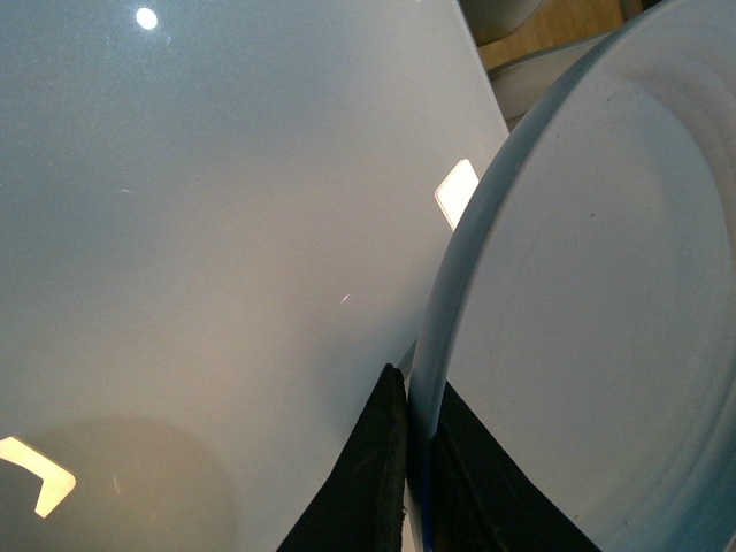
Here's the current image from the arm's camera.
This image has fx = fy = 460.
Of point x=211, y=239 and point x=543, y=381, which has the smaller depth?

point x=543, y=381

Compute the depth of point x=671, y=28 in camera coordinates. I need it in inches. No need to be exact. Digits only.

4

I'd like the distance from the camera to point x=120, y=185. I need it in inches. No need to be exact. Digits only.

13

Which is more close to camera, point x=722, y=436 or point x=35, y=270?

point x=722, y=436

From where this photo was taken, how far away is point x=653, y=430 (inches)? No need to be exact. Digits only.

7

